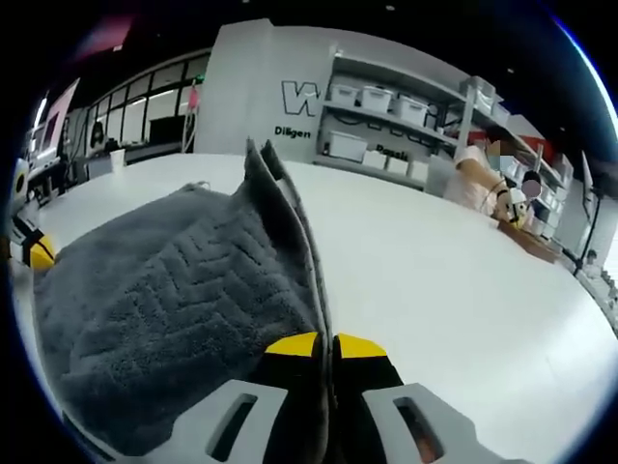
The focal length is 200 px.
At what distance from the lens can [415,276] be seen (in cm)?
22.4

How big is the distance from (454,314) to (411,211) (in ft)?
1.245

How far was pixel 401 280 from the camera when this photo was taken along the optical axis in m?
0.213

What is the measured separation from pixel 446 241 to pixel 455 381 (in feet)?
1.045

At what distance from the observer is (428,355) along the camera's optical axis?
0.126 meters

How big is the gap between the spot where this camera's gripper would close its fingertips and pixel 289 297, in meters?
0.037

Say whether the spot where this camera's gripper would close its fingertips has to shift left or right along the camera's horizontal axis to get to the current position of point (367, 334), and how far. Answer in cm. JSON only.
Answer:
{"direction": "right", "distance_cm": 2.4}

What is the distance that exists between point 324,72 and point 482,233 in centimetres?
252.5

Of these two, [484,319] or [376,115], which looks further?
[376,115]

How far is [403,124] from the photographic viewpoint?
5.271 feet

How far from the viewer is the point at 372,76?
5.816 ft

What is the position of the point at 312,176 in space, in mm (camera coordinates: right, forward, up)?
(-28, 646, 210)

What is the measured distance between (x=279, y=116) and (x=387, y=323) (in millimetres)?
2656

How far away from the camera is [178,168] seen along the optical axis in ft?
1.731

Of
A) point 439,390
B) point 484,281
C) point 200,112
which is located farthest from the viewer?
point 200,112

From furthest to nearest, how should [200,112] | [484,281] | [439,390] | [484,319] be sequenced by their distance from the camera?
1. [200,112]
2. [484,281]
3. [484,319]
4. [439,390]

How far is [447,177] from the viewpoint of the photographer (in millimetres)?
1158

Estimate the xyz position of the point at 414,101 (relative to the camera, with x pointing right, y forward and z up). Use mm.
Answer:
(913, 1500, 1352)

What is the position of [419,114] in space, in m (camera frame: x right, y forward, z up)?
(0.971, 1.564, 1.244)

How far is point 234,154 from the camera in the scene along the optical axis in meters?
2.341

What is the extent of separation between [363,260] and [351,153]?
6.702ft

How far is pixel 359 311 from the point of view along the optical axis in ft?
0.535

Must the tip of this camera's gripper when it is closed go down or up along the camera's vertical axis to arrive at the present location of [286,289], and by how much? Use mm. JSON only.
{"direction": "up", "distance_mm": 23}

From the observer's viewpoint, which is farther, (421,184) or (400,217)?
(421,184)

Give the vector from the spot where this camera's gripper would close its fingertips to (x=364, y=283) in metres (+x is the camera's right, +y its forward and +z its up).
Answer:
(0.032, 0.071, 0.012)

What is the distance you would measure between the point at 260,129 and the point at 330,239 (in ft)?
8.365

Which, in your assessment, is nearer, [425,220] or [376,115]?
[425,220]
